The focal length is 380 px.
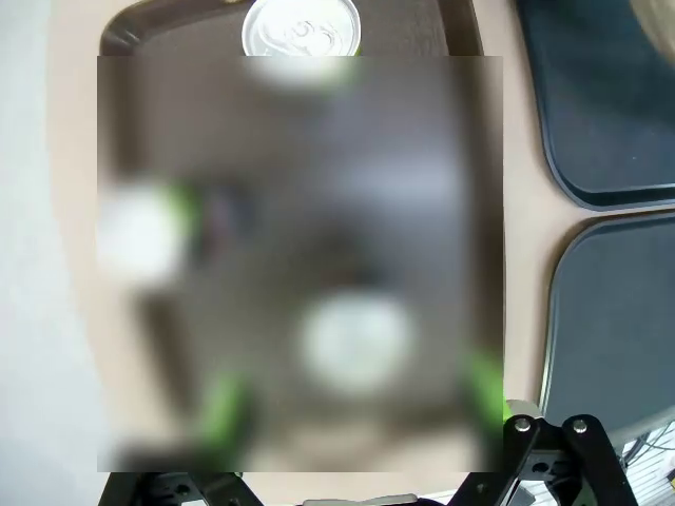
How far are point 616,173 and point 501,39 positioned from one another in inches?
5.94

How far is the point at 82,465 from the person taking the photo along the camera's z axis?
0.373 meters

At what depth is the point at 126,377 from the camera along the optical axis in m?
0.327

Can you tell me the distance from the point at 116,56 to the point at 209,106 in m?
0.098

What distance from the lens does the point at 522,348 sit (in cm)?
30.4

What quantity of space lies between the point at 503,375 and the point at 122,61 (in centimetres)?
42.5

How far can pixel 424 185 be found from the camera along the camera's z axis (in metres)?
0.273

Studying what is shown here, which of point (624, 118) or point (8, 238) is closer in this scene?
point (624, 118)

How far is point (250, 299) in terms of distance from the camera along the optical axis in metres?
0.299

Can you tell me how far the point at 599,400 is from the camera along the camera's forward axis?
0.316 m

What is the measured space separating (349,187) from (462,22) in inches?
6.13

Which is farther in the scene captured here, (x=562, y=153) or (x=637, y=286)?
(x=637, y=286)

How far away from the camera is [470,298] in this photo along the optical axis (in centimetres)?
29.3

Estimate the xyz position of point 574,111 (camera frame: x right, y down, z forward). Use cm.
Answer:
(19.3, -12.0, 25.4)

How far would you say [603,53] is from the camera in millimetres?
239

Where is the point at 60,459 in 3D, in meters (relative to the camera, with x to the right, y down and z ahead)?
(-0.385, 0.279, 0.376)

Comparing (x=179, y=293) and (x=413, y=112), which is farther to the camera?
(x=179, y=293)

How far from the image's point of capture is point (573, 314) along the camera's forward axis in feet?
0.965

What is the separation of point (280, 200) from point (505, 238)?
178mm

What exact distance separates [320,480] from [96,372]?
0.256 metres

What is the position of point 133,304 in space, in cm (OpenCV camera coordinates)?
(-18.2, 4.1, 30.6)
